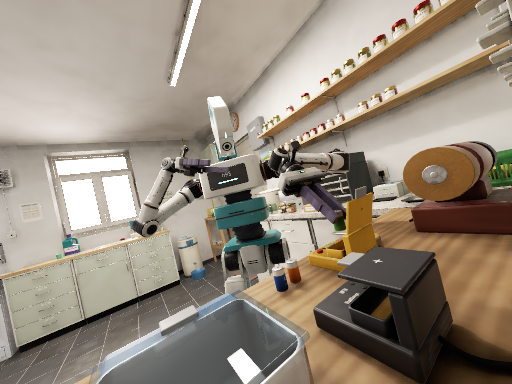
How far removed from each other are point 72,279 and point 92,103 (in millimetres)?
2120

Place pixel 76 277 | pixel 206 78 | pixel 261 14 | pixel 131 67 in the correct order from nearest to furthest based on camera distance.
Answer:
pixel 261 14 < pixel 131 67 < pixel 206 78 < pixel 76 277

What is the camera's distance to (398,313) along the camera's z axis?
0.18m

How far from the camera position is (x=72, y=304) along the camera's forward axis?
2322mm

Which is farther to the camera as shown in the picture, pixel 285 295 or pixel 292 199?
pixel 292 199

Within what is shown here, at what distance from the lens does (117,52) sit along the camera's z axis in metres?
1.62

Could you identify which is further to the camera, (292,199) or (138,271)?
(138,271)

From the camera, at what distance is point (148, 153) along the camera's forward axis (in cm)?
353.1

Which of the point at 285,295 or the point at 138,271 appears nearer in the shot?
the point at 285,295

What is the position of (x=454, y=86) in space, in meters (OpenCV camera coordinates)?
(1.123, -0.597, 1.087)

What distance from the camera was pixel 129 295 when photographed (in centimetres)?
262.3

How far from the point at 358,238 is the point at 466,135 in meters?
1.25

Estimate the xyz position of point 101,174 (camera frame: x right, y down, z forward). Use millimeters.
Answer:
(-2591, -294, 3221)

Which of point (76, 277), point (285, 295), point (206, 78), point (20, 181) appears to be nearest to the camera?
point (285, 295)

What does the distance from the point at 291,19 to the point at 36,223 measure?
4.00 m

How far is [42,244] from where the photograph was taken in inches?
104.78

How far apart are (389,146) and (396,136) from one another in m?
0.08

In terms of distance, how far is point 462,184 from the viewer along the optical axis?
1.287ft

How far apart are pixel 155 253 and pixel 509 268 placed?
327.9cm

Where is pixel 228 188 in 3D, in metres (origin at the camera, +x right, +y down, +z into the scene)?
(-0.136, -0.017, 0.947)

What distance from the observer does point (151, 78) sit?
6.587 feet

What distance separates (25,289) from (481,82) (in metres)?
4.26

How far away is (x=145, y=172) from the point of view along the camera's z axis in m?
3.46
